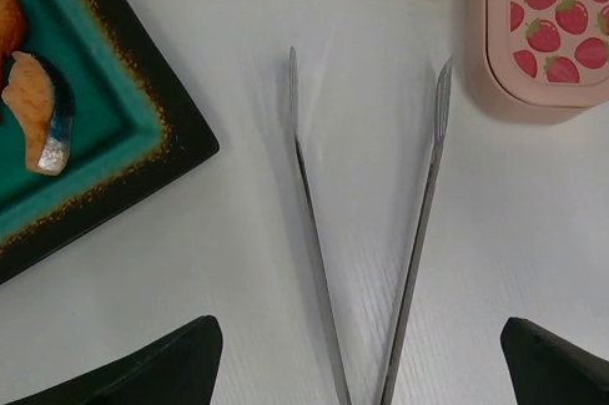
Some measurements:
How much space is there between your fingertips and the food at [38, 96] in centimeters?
About 28.8 centimetres.
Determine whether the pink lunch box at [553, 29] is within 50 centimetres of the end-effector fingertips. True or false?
True.
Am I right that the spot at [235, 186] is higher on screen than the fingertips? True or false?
True.
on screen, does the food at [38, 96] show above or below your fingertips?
Above.
